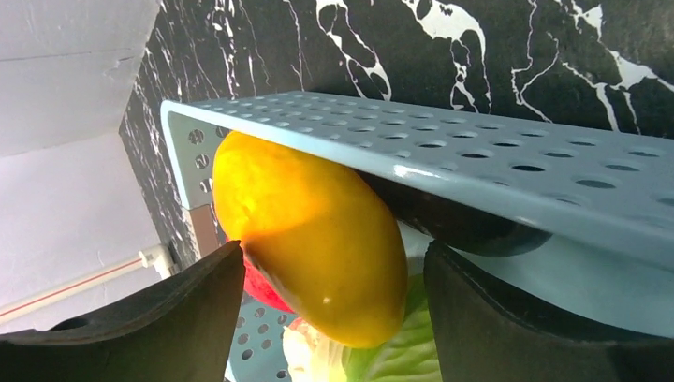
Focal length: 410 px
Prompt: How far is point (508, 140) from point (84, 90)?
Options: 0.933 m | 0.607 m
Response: 0.607 m

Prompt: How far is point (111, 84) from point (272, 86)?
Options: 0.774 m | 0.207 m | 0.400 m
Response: 0.400 m

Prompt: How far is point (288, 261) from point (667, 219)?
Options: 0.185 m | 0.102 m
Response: 0.102 m

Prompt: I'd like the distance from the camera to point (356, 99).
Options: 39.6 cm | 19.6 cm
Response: 19.6 cm

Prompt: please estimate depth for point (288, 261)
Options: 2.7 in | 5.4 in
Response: 5.4 in

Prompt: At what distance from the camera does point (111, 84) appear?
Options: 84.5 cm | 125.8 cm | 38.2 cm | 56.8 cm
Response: 56.8 cm

